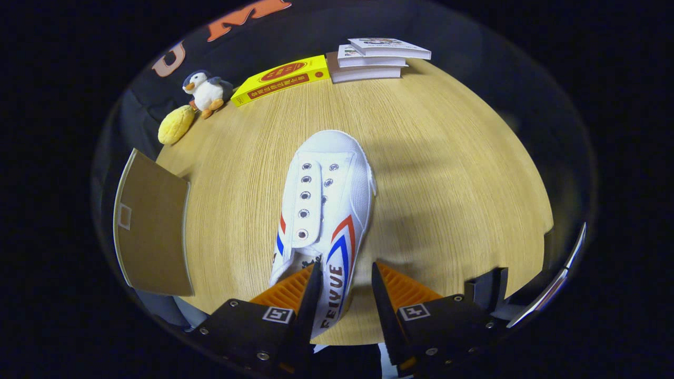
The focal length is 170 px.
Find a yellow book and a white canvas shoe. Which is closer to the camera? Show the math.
Yellow book: at (281, 79), depth ≈ 30.2 cm
White canvas shoe: at (326, 195), depth ≈ 14.5 cm
Compare the depths: 14.5 < 30.2
Closer to the camera: white canvas shoe
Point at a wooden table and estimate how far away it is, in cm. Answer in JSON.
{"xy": [447, 173], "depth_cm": 18.4}
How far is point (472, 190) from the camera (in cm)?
17.0
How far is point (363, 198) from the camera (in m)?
0.14
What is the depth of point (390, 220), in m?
0.17
